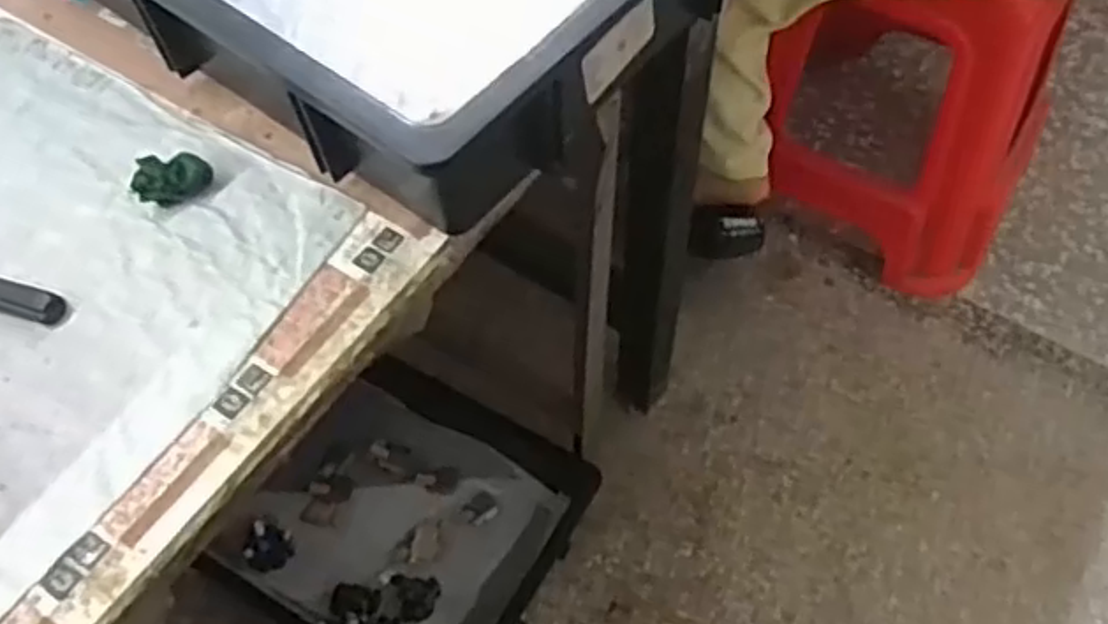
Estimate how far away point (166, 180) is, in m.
0.52
